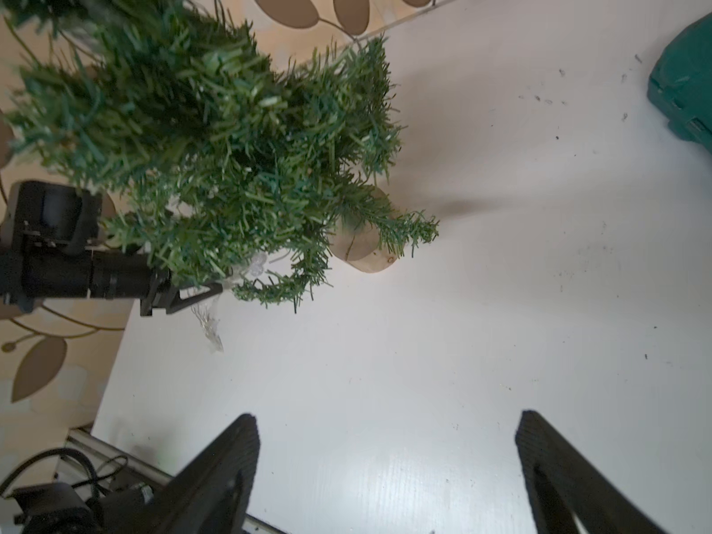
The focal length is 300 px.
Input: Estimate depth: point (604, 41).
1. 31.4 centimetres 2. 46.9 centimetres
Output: 1.
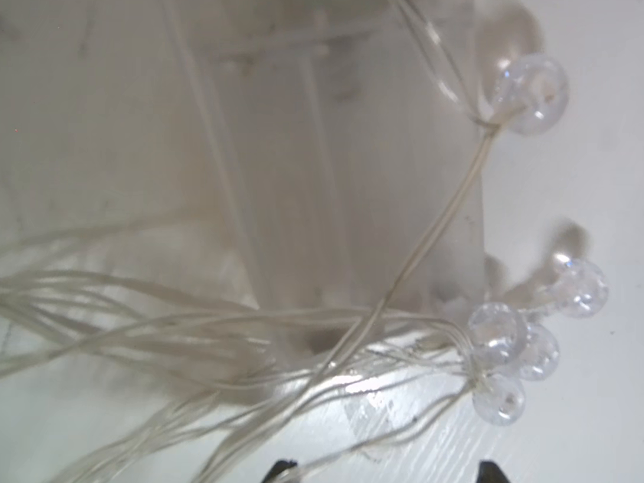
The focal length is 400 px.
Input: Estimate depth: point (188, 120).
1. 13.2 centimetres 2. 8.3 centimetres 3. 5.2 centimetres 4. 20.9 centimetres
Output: 2.
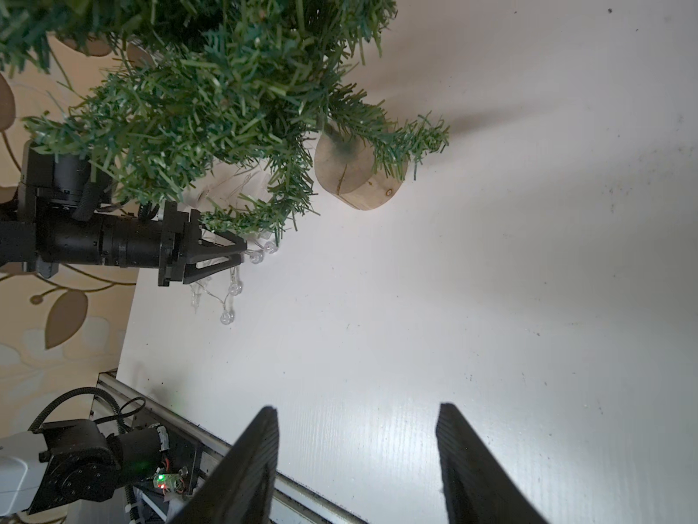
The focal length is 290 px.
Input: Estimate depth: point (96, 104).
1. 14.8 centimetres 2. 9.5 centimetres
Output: 1.
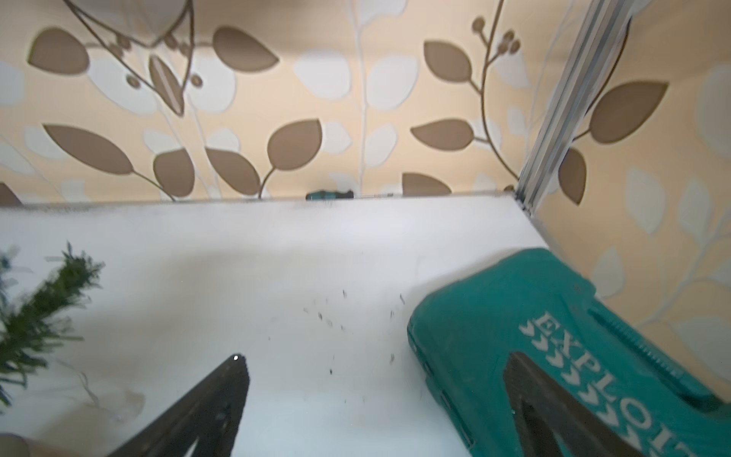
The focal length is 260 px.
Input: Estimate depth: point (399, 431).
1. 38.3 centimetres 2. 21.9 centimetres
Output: 2.
